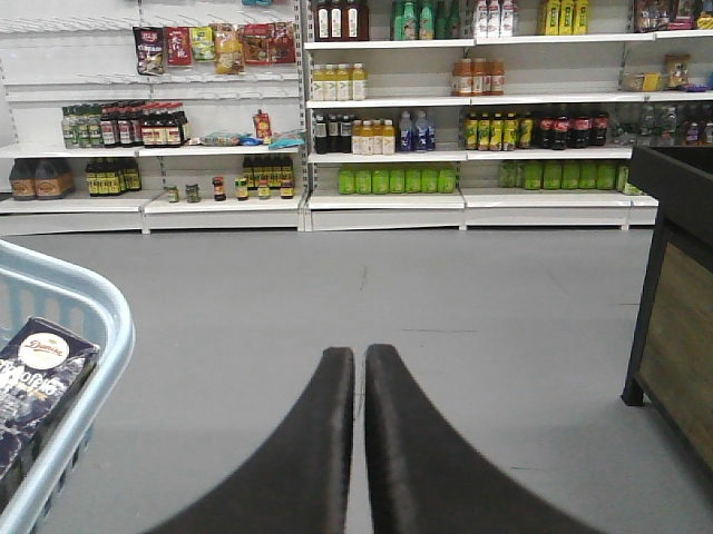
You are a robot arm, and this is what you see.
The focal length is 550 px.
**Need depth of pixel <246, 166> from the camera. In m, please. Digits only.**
3.27

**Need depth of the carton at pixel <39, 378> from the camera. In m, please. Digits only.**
0.29

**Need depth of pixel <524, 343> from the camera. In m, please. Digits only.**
1.97

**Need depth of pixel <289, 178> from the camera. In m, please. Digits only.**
3.25

